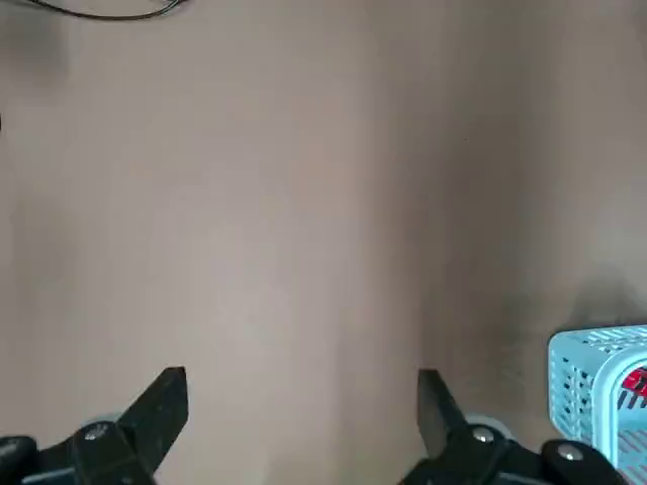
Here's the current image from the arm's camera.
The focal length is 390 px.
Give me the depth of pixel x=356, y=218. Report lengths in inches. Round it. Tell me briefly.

Pixel x=356, y=218 sits 25 in from the camera.

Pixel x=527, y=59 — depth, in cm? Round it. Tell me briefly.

The camera sees pixel x=527, y=59 at a depth of 61 cm.

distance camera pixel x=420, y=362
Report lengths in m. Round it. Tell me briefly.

Relative to the camera, pixel x=420, y=362 sits at a depth of 0.66 m.

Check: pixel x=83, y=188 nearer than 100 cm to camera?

yes

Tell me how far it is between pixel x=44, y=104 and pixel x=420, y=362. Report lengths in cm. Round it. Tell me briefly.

The straight-line distance between pixel x=44, y=104 and pixel x=420, y=362 is 73 cm.

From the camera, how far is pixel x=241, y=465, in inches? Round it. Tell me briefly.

The camera is separated from pixel x=241, y=465 by 27 in.

